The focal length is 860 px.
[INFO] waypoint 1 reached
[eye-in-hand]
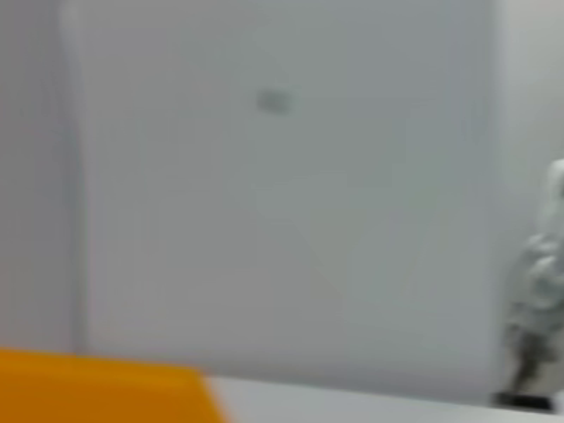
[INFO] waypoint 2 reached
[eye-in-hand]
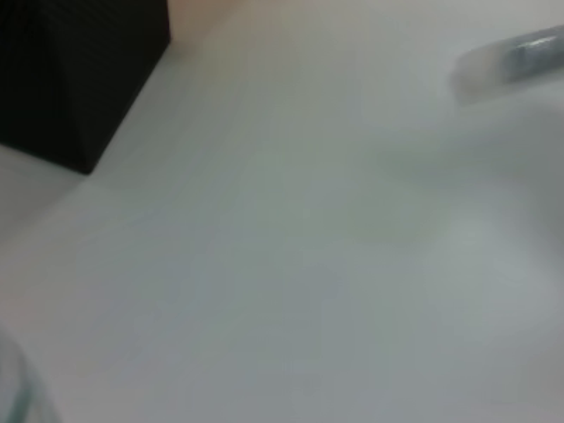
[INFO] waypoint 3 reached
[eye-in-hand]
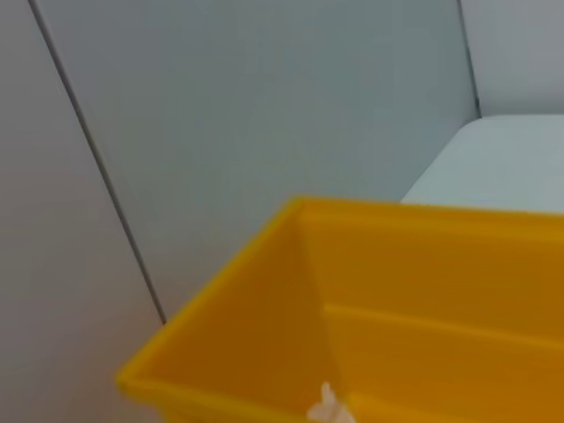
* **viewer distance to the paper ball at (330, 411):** 44cm.
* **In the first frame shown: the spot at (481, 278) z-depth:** 77cm.
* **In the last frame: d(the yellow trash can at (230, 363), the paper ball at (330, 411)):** 8cm.
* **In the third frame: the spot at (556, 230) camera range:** 36cm.
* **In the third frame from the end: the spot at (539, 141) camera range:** 250cm.
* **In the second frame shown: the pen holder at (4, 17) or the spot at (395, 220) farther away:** The spot at (395, 220).
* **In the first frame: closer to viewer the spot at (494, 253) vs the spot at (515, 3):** The spot at (494, 253).
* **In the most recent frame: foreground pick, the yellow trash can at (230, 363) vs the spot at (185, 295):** The yellow trash can at (230, 363).
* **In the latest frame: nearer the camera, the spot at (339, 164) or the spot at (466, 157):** The spot at (339, 164).
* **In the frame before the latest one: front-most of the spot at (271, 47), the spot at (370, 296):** The spot at (370, 296).
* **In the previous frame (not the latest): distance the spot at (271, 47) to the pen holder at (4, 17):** 12cm.
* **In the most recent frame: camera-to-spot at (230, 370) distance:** 39cm.
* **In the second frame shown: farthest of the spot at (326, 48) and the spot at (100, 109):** The spot at (326, 48).
